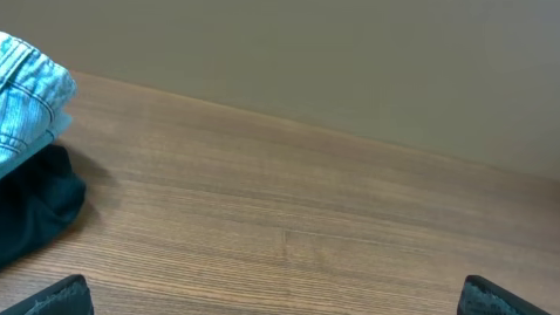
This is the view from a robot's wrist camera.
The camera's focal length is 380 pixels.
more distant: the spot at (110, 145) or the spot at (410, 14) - the spot at (410, 14)
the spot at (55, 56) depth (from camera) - 0.561 metres
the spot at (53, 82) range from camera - 0.306 metres
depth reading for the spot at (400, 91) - 0.612 metres
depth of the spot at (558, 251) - 0.501 metres
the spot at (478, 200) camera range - 0.565 metres
